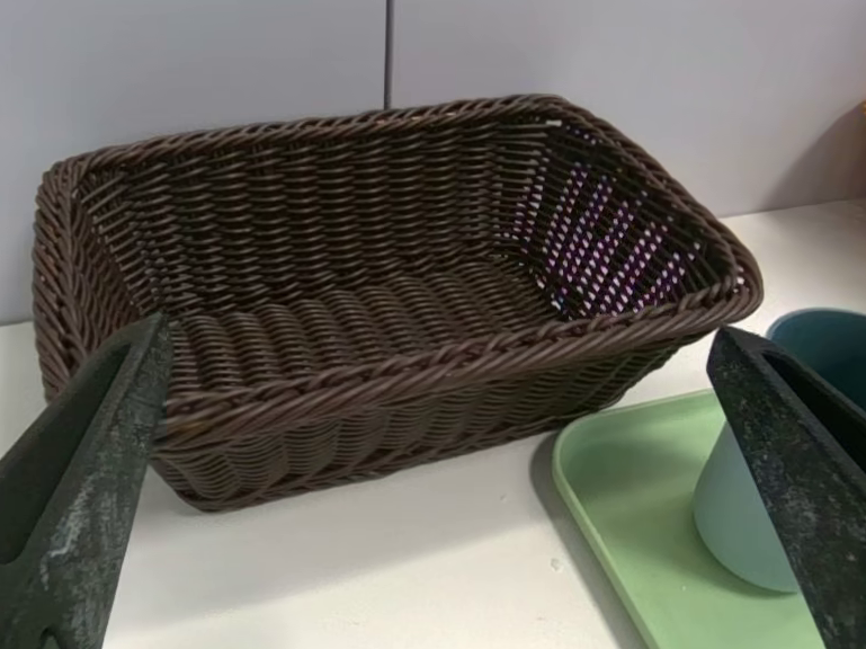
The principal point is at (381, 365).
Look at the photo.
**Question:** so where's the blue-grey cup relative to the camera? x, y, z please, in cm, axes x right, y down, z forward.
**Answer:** (14.3, 5.9, 28.9)

